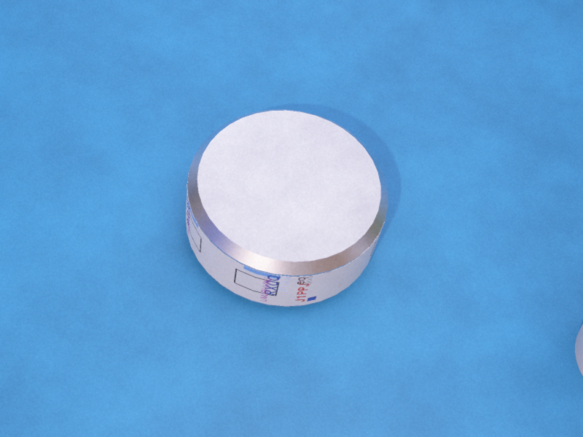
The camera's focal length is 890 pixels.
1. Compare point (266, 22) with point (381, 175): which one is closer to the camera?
Point (381, 175) is the nearer one.
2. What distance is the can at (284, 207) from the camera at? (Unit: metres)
About 0.364 m from the camera.
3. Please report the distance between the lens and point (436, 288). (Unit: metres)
0.392 m, roughly.
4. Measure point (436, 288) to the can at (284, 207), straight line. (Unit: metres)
Around 0.081 m.
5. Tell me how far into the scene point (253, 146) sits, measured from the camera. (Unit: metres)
About 0.379 m from the camera.
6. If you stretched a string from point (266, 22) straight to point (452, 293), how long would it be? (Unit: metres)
Estimated: 0.178 m.
